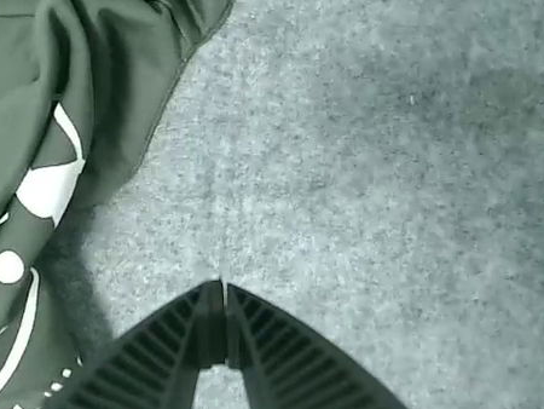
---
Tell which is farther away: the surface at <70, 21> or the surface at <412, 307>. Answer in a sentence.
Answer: The surface at <412, 307> lies farther out.
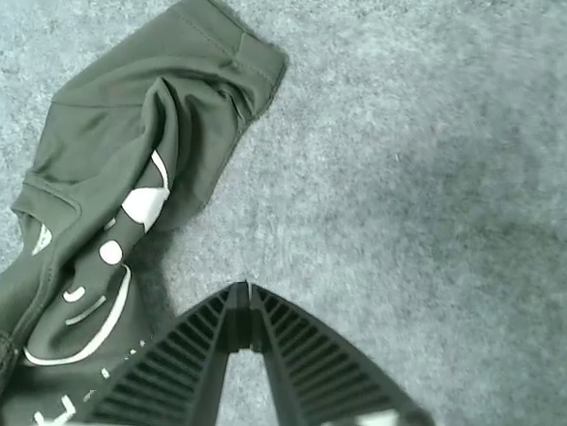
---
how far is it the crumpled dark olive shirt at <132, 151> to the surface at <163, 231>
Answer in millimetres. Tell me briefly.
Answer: About 53 mm, straight-line.
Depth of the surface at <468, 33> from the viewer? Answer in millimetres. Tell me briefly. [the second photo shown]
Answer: 243 mm, roughly.
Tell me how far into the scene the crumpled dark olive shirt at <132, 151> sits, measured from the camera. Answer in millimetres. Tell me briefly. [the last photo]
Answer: 218 mm.
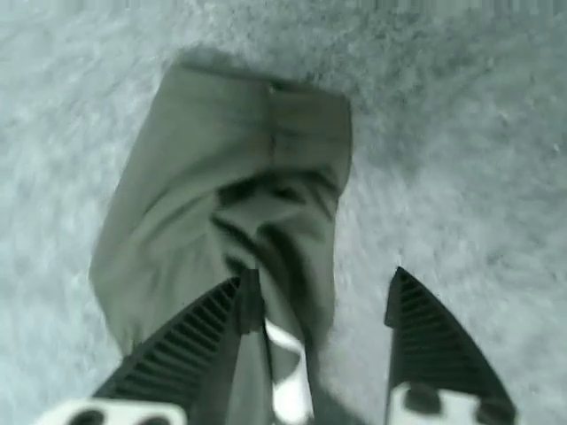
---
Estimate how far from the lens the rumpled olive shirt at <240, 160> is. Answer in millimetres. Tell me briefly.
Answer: Approximately 157 mm.
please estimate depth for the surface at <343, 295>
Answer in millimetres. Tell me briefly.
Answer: Approximately 184 mm.
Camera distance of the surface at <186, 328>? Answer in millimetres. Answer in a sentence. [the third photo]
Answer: The camera is 102 mm from the surface at <186, 328>.
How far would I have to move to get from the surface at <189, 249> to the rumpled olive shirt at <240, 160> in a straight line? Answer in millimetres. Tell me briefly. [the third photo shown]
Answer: Roughly 50 mm.
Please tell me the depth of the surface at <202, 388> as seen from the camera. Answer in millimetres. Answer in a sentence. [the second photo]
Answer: The depth is 89 mm.
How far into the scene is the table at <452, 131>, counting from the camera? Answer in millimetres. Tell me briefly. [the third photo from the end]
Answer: Roughly 212 mm.
